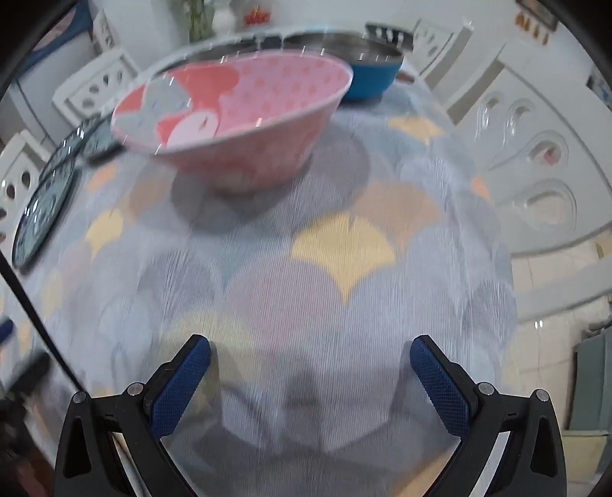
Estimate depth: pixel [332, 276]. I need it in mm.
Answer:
134 millimetres
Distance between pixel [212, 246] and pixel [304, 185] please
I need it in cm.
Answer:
7.6 centimetres
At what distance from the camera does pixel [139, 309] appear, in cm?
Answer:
12.6 centimetres
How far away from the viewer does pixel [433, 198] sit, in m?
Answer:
0.154 metres
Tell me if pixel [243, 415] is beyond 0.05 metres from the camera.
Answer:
Yes
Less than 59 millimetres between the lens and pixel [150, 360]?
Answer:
No
